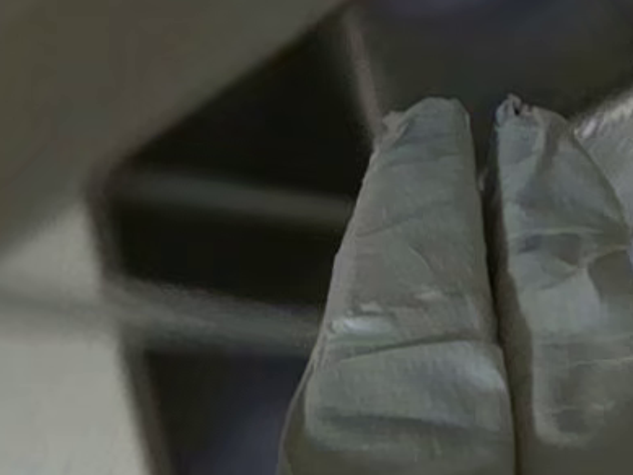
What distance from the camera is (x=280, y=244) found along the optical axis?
0.56 metres

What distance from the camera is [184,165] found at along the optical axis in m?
0.48

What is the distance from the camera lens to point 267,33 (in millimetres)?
405

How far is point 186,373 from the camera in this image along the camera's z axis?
0.48m

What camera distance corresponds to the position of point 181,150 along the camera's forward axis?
46.7cm

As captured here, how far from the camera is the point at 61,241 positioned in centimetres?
47.9

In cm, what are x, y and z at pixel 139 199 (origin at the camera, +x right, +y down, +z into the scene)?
(-8.0, -1.8, 48.6)

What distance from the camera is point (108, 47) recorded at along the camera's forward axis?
466 mm

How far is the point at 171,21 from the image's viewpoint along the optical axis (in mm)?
440

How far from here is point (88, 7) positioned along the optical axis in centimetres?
47.6
